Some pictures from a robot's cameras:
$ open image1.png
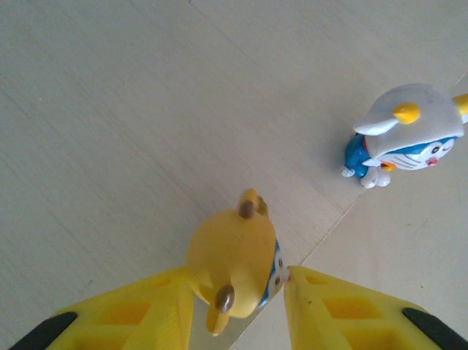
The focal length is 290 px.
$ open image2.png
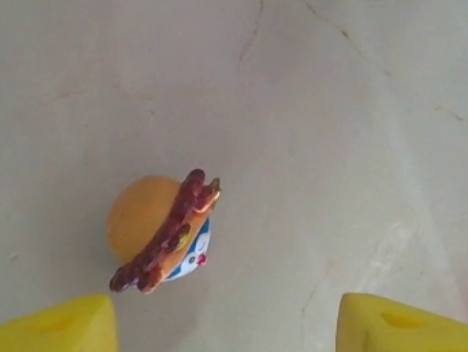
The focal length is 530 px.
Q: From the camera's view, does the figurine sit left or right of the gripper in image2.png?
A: Left.
